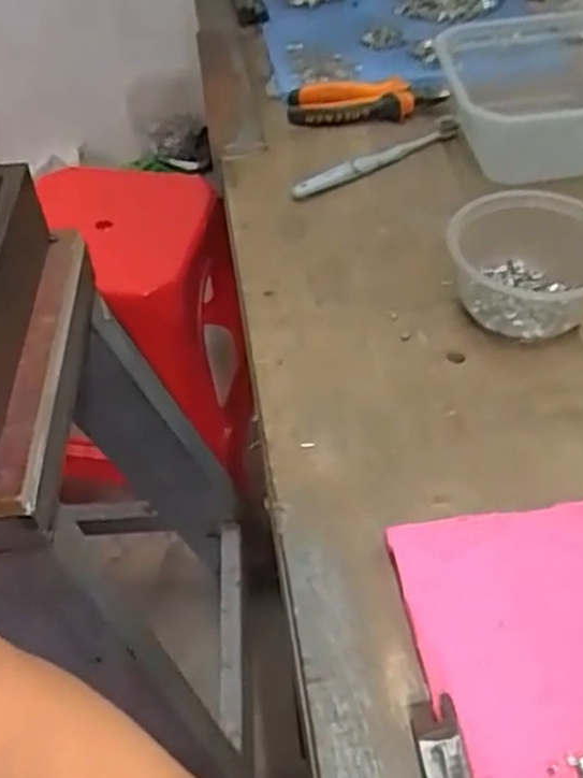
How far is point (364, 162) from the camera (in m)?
0.70
